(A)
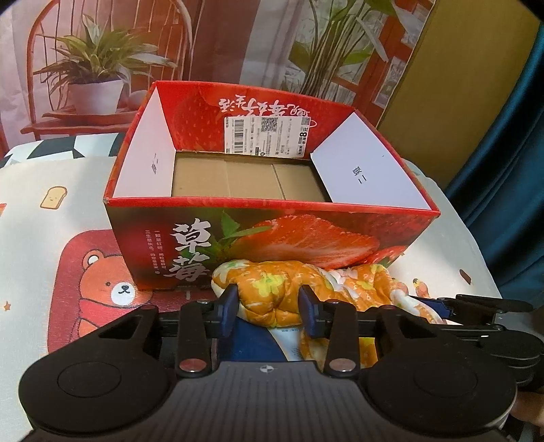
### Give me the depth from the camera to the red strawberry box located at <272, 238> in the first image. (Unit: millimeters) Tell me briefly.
Roughly 187 millimeters from the viewpoint.

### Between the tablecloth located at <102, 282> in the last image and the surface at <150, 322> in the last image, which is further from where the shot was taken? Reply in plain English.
The tablecloth located at <102, 282> in the last image, I'd say.

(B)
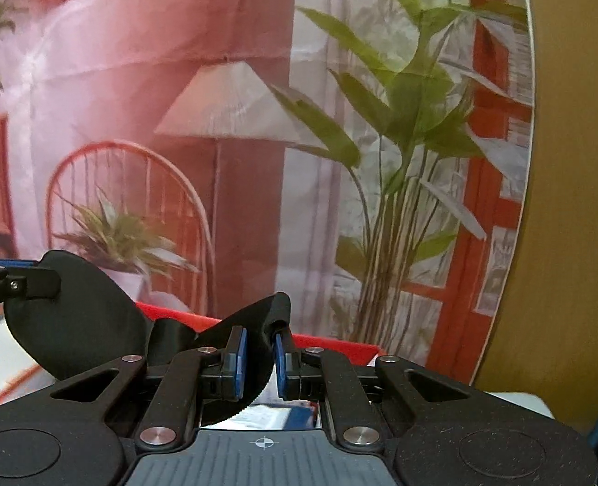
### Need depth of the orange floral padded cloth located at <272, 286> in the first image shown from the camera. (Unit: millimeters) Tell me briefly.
Looks like 154 millimeters.

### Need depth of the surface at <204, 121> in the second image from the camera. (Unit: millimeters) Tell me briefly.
Around 520 millimeters.

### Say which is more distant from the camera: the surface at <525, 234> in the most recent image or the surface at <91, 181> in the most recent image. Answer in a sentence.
I think the surface at <91, 181> in the most recent image.

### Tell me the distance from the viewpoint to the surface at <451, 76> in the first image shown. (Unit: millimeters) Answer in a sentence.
Its depth is about 409 millimeters.

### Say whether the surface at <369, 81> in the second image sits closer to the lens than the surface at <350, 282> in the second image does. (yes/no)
yes

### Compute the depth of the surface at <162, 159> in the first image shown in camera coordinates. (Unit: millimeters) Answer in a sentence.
It's 267 millimeters away.

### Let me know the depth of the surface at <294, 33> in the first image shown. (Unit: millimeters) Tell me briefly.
Around 399 millimeters.

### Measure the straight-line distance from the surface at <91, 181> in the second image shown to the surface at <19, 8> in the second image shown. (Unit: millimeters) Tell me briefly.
Approximately 557 millimeters.

